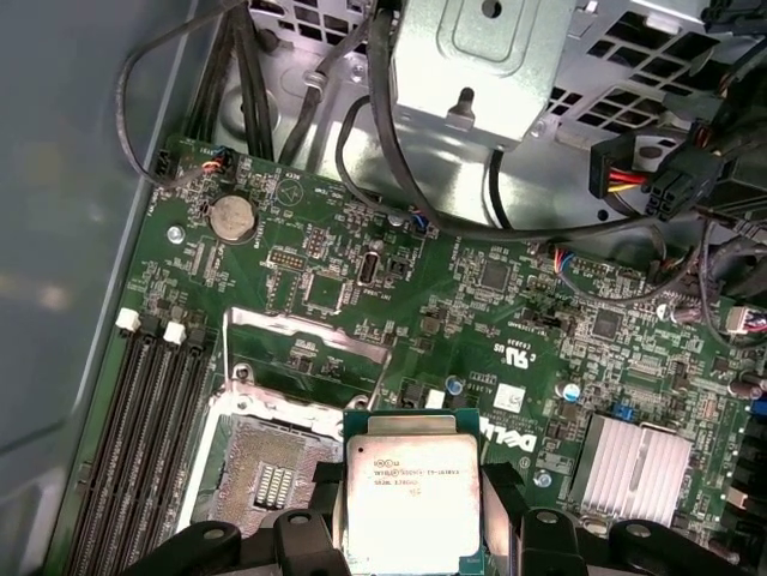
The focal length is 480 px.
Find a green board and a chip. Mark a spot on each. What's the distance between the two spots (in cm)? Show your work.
Green board: at (481, 312), depth ≈ 22.2 cm
Chip: at (608, 321), depth ≈ 22.4 cm
Difference across the image ≈ 6.1 cm
Depth difference = 22.4 - 22.2 = 0.2 cm
Distance = √(difference across the image² + depth difference²) = √(6.1² + 0.2²) = 6.1 cm
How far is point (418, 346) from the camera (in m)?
0.220
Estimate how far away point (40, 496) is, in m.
0.203
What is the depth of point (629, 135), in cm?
18.3
